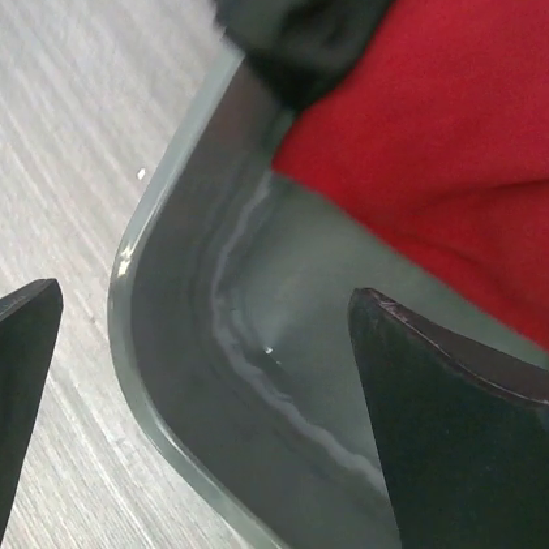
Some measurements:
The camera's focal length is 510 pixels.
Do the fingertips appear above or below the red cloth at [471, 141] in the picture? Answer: below
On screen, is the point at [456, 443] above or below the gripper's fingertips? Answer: below
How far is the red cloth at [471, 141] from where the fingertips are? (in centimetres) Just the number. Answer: 9.5
